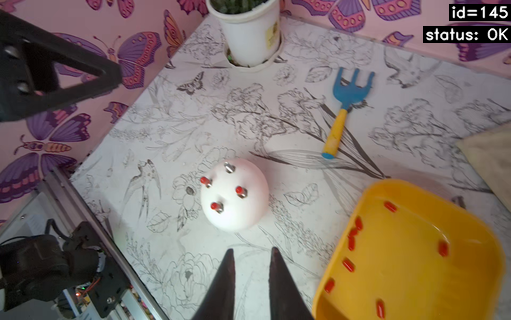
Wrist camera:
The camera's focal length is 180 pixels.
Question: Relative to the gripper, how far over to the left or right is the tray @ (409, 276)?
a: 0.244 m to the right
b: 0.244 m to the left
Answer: a

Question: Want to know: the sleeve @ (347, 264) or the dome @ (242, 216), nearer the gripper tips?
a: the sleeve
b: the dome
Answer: b

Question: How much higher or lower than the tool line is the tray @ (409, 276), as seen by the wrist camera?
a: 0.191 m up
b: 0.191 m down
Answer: b

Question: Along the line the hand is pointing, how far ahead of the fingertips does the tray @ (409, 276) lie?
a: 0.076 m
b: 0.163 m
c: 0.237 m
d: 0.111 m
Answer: d

